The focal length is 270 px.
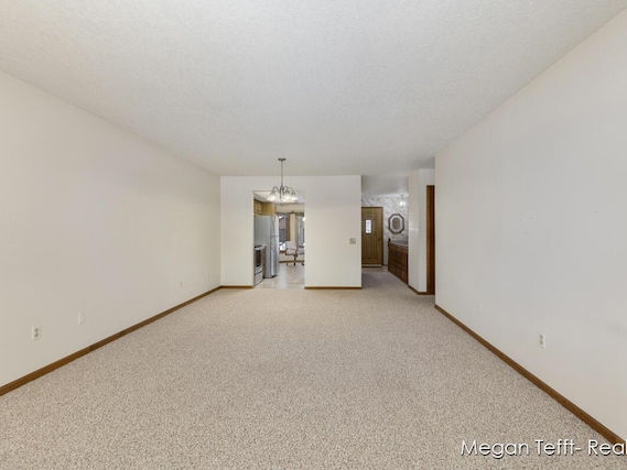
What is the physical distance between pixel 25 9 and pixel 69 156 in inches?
57.7

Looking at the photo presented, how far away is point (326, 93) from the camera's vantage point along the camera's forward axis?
2419mm

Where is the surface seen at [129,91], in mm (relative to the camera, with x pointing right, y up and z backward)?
(-1659, 1296, -2433)

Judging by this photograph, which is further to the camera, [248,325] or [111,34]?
[248,325]

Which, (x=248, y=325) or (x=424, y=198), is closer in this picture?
(x=248, y=325)

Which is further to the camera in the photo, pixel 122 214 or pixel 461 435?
pixel 122 214

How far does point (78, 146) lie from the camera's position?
2763 mm

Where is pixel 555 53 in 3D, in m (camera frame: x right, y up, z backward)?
(1.72, 1.29, -1.87)

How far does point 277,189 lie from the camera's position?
5412 millimetres

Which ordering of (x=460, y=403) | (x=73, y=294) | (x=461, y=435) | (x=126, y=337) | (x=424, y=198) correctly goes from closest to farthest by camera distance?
(x=461, y=435) < (x=460, y=403) < (x=73, y=294) < (x=126, y=337) < (x=424, y=198)

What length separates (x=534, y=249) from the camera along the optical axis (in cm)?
218

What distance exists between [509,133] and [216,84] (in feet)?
8.95

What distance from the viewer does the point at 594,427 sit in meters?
1.66

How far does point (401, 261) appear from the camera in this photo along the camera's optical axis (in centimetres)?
705

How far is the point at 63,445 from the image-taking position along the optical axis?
62.5 inches

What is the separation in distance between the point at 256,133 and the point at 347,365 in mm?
2888

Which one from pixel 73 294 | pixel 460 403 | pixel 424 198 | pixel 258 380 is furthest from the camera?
pixel 424 198

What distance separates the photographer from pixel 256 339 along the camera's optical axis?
3.19m

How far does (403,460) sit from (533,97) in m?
2.83

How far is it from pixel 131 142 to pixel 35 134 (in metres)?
1.12

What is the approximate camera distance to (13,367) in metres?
2.20

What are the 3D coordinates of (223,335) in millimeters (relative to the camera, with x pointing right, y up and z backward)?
(-1117, -1247, -3331)

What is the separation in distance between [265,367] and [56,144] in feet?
9.46
